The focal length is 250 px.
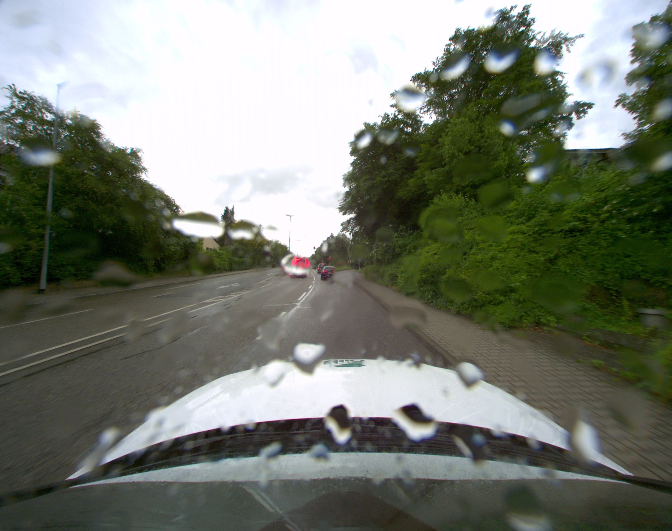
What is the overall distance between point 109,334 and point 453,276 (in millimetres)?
9027

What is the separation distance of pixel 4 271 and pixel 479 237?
18.7m

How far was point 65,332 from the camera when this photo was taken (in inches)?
236

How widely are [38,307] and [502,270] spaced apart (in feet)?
53.2

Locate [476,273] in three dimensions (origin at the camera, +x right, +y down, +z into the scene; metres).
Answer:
(3.79, 0.27, 7.03)

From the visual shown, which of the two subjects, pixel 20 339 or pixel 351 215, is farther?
pixel 351 215

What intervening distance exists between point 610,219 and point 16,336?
14.2 metres

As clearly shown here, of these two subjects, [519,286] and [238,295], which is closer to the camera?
[519,286]

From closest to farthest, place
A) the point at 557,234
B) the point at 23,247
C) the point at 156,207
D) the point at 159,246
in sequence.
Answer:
the point at 557,234 < the point at 23,247 < the point at 156,207 < the point at 159,246

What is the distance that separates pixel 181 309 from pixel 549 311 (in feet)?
35.7

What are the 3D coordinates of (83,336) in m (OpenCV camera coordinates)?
(-5.75, 1.59, 5.61)

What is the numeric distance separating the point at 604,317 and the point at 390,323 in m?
4.61

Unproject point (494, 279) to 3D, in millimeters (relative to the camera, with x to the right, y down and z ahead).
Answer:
(3753, 364, 6126)

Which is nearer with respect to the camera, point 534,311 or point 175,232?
point 534,311

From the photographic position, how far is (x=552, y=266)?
6771 mm

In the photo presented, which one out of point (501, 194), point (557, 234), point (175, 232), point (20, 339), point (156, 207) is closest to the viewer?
point (20, 339)

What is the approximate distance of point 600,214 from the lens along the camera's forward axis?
6.70 meters

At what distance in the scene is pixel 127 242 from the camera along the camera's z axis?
1893 cm

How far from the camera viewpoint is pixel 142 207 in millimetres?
18133

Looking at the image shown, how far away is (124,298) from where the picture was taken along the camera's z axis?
39.0 ft

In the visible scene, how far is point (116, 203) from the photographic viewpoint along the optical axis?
15.8 m

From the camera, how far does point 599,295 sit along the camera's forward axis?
5.97 m

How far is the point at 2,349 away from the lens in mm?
4841
